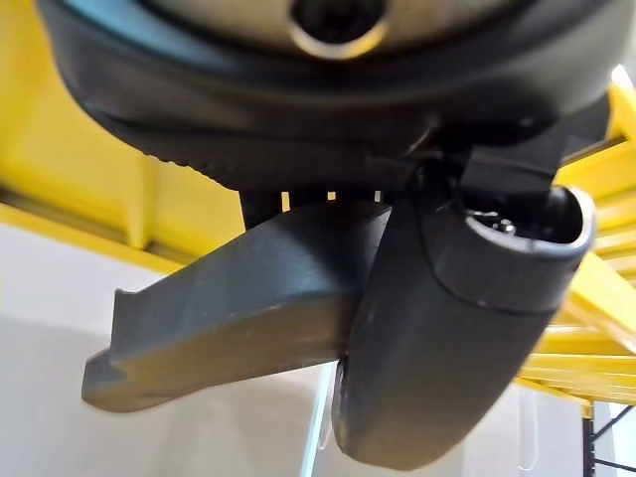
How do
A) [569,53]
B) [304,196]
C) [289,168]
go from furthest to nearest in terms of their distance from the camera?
[304,196] → [289,168] → [569,53]

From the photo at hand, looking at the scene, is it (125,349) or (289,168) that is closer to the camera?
(289,168)

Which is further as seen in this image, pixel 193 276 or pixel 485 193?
pixel 193 276

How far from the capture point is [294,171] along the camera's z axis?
0.073 metres

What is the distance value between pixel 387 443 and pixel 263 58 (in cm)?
10.4

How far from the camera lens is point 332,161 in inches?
2.72

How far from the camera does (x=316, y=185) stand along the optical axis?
0.083m

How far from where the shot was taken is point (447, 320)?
0.064 meters

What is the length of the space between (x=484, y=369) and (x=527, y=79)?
60 mm

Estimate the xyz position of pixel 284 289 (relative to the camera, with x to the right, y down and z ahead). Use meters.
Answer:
(-0.014, 0.011, 0.088)

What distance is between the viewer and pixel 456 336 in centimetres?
6.6

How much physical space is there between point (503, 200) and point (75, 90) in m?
0.089

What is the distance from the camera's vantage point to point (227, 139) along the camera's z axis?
0.213ft

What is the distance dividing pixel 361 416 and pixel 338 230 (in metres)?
0.055

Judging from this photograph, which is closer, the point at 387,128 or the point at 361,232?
the point at 387,128

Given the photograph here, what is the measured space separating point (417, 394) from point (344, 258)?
1.60 inches

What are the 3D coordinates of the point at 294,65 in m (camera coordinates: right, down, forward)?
(-0.006, -0.032, 0.052)

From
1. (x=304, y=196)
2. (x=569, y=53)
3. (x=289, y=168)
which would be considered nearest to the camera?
(x=569, y=53)

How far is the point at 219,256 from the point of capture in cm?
10.6

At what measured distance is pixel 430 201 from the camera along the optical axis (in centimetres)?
6.2

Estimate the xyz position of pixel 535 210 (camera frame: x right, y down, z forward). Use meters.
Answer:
(0.041, -0.008, 0.061)

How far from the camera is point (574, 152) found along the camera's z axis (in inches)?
2.47

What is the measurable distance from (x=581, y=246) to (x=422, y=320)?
3.3 cm
